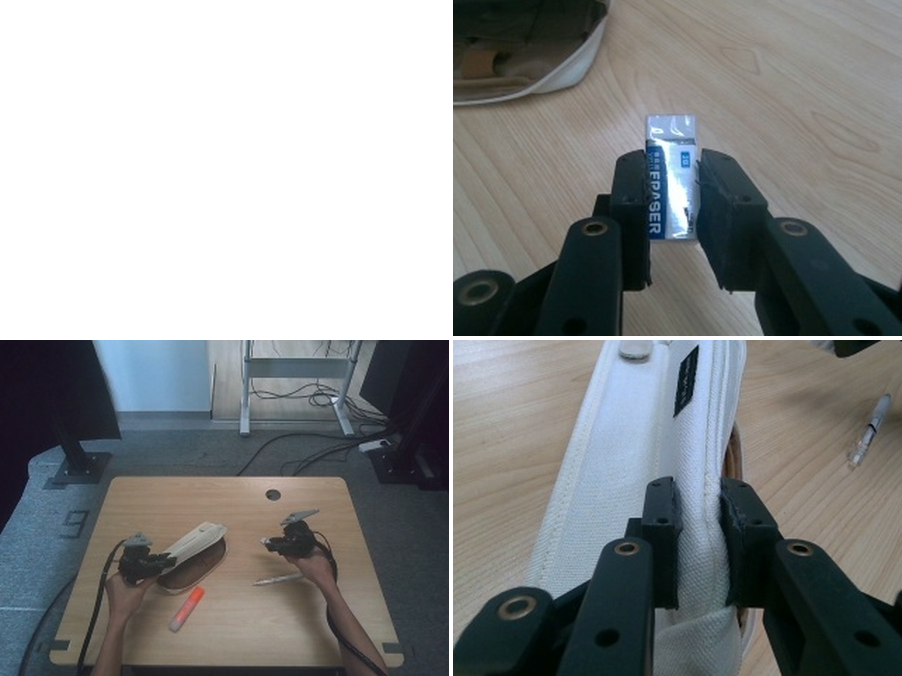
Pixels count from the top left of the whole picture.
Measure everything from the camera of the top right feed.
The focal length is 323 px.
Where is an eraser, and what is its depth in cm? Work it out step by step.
Position in the image: (671, 176)
Edges: (672, 116), (672, 238)
Size in the image = 238 − 116 = 122 px
Actual size ≈ 3.5 cm
Depth = focal length × actual size / size in the image = 323 × 3.5 / 122 = 9.3 cm
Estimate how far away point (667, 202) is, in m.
0.090
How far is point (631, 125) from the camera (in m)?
0.186
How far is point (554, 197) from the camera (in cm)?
17.1
